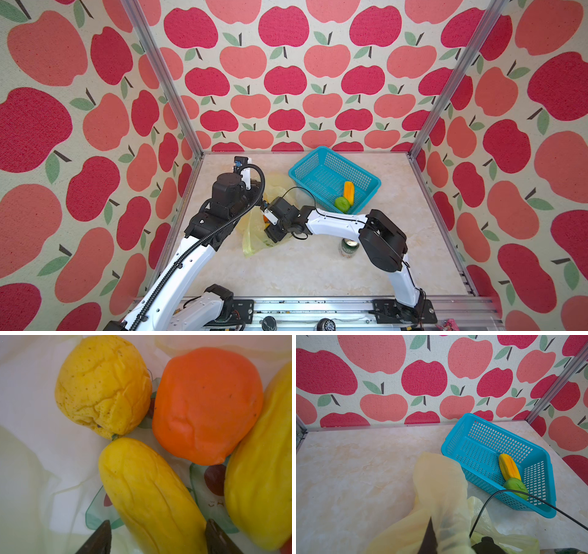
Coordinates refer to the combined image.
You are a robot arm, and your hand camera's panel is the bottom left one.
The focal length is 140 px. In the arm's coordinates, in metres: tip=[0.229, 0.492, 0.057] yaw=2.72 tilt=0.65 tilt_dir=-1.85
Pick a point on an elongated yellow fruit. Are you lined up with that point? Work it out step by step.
Elongated yellow fruit: at (154, 507)
Spot straight below the gripper: (156, 527)
Gap right in the picture ~ 0.001 m
Gap up in the picture ~ 0.013 m
Picture right, in the arm's axes = (cos(yaw), sin(yaw)) = (cos(2.72), sin(2.72)) = (-0.912, 0.409)
Picture up, in the arm's axes = (-sin(yaw), cos(yaw)) = (-0.409, -0.912)
Move = gap right * picture right + gap up * picture up = 0.001 * (-0.912, 0.409) + 0.013 * (-0.409, -0.912) = (-0.006, -0.011) m
Goal = tip + move = (0.229, 0.492) + (-0.006, -0.011) = (0.223, 0.481) m
Length of the move = sqrt((-0.006)**2 + (-0.011)**2) = 0.013 m
Lined up (within 0.02 m)? 0.013 < 0.02, so yes
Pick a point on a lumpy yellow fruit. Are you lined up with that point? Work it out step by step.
Lumpy yellow fruit: at (102, 385)
Spot straight below the gripper: (156, 527)
Gap right in the picture ~ -0.032 m
Gap up in the picture ~ 0.085 m
Picture right, in the arm's axes = (cos(yaw), sin(yaw)) = (cos(2.72), sin(2.72)) = (-0.912, 0.409)
Picture up, in the arm's axes = (-sin(yaw), cos(yaw)) = (-0.409, -0.912)
Move = gap right * picture right + gap up * picture up = -0.032 * (-0.912, 0.409) + 0.085 * (-0.409, -0.912) = (-0.006, -0.091) m
Goal = tip + move = (0.229, 0.492) + (-0.006, -0.091) = (0.223, 0.401) m
Length of the move = sqrt((-0.006)**2 + (-0.091)**2) = 0.091 m
Lined up (within 0.02 m)? 0.091 >= 0.02, so no
